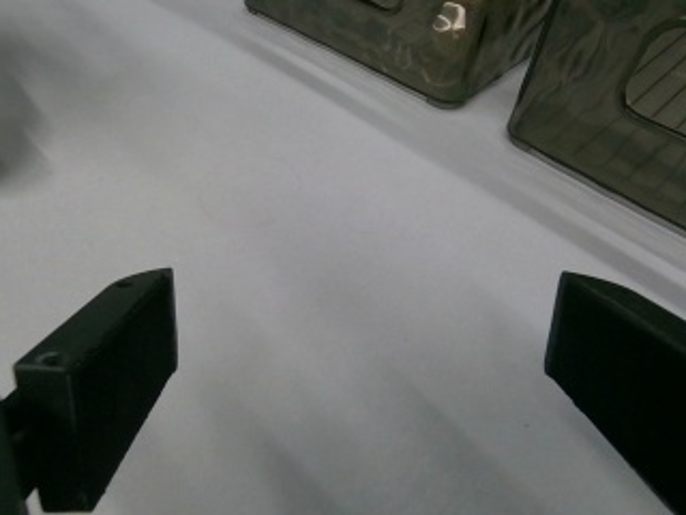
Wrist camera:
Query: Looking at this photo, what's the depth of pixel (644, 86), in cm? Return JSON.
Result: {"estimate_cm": 22.0}
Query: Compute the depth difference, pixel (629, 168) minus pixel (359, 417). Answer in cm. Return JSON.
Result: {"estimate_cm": 4.4}
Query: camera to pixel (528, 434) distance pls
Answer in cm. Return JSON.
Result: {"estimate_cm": 12.3}
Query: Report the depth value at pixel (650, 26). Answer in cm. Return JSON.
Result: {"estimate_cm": 14.2}
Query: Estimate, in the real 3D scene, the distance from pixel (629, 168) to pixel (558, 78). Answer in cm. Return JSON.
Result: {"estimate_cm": 4.0}
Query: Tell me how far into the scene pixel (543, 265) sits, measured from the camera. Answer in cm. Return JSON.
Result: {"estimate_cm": 15.8}
